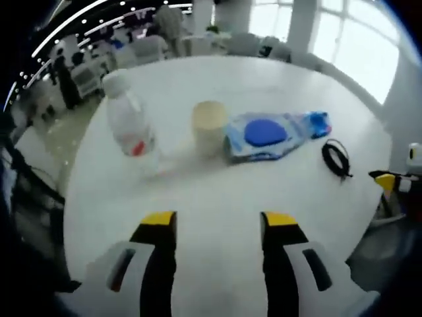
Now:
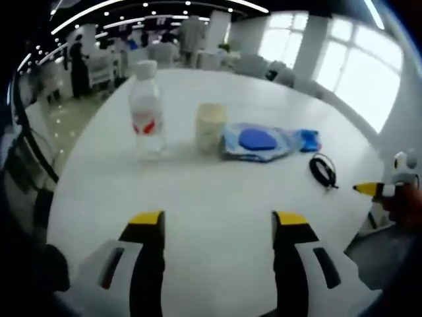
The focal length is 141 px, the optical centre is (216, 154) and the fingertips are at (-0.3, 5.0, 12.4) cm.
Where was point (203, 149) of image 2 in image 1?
[207, 155]
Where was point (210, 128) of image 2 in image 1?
[210, 135]
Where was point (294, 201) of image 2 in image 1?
[309, 200]
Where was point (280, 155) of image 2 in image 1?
[291, 148]
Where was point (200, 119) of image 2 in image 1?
[198, 128]
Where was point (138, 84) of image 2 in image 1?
[114, 103]
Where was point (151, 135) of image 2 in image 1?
[144, 155]
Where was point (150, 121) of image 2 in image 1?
[137, 142]
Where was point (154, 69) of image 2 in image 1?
[125, 81]
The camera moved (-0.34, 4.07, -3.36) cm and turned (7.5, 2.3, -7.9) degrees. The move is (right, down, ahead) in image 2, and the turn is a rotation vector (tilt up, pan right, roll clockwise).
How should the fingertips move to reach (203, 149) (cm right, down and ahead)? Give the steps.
Match in image 1: (207, 155)
Lens distortion: small
Without the rotation = (207, 155) rotated by (-7.5, -2.3, 7.9) degrees = (200, 172)
Disparity in y = 172 - 149 = 23 px
Pixels from centre = 172 - 154 = 18 px
Depth = (focal length * move down - pixels from centre * move ahead) / disparity = (141 * 4.07 - 18 * (-3.36)) / 23 = (573.87 - (-60.48)) / 23 = 634.35 / 23 = 27.6 cm
Right of the camera = (x - centre x) * depth / focal length = (203 - 216) * 27.6 / 141 = -2.5 cm
Down from the camera = (y - centre y) * depth / focal length = (149 - 154) * 27.6 / 141 = -1.0 cm
Offset = (right, down, depth) - fingertips = (-2.5, -1.0, 27.6) - (-0.3, 5.0, 12.4) = (-2.2, -6.0, 15.2) cm
Between the fingers? no
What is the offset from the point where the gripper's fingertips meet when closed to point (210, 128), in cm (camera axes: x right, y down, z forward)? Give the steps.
Match in image 1: (210, 135)
Lens distortion: small
Without the rotation = (210, 135) rotated by (-7.5, -2.3, 7.9) degrees = (206, 152)
Disparity in y = 152 - 128 = 24 px
Pixels from centre = 152 - 154 = -2 px
Depth = (focal length * move down - pixels from centre * move ahead) / disparity = (141 * 4.07 - (-2) * (-3.36)) / 24 = (573.87 - 6.72) / 24 = 567.15 / 24 = 23.6 cm
Right of the camera ~ -1.1 cm
Down from the camera ~ -4.5 cm
Offset = (right, down, depth) - fingertips = (-1.1, -4.5, 23.6) - (-0.3, 5.0, 12.4) = (-0.8, -9.5, 11.2) cm
Between the fingers? no
